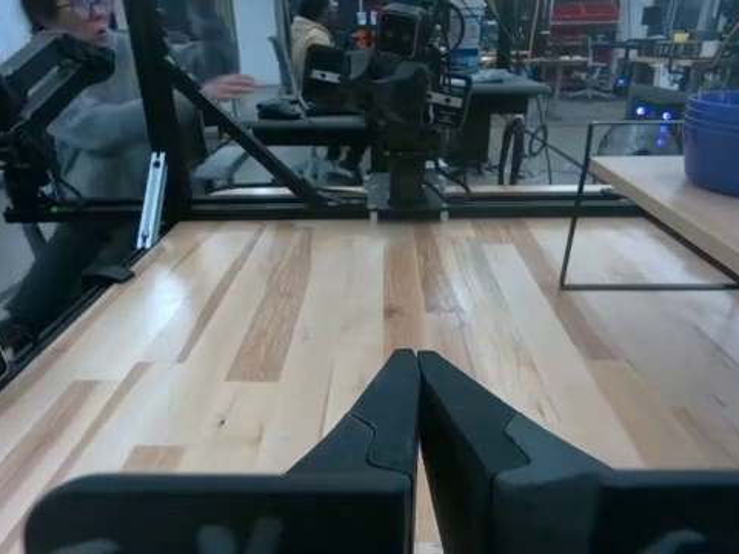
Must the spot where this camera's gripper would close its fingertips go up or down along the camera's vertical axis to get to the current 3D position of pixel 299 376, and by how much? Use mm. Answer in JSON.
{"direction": "down", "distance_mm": 63}

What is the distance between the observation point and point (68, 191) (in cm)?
79.0

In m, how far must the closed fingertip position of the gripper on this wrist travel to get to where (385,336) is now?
0.362

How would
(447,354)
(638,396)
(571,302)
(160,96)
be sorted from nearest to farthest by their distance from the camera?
(638,396) < (447,354) < (571,302) < (160,96)

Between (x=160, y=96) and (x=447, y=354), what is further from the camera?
(x=160, y=96)

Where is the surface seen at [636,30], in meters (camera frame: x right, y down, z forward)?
(1.836, -1.699, 3.426)

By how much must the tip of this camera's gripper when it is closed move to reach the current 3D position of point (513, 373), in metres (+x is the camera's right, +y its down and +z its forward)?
(0.110, 0.061, 0.306)

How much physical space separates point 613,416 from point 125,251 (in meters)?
0.619

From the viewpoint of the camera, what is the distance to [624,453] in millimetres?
333

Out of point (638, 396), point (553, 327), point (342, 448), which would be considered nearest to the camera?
point (342, 448)

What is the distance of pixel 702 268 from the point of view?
0.590 m

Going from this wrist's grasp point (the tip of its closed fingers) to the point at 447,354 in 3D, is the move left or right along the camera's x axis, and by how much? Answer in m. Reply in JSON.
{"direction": "right", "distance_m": 0.059}

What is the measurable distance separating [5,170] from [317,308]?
56.4cm

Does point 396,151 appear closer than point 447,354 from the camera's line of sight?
No

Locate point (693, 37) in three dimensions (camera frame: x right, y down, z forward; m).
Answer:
(2.195, -1.622, 3.373)

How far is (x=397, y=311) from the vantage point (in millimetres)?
511

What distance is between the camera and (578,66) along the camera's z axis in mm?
3584

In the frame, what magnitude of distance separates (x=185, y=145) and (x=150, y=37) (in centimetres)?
15.1

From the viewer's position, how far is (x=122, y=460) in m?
0.333

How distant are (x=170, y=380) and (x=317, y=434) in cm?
14.5

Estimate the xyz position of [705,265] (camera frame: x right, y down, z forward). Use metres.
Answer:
(0.405, -0.014, 0.599)

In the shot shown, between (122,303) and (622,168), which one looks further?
(122,303)

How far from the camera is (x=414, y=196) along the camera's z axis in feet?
2.480

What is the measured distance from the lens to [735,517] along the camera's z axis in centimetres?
3.6

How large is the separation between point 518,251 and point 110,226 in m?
0.636

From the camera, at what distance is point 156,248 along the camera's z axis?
2.187 ft

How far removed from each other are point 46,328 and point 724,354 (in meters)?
0.633
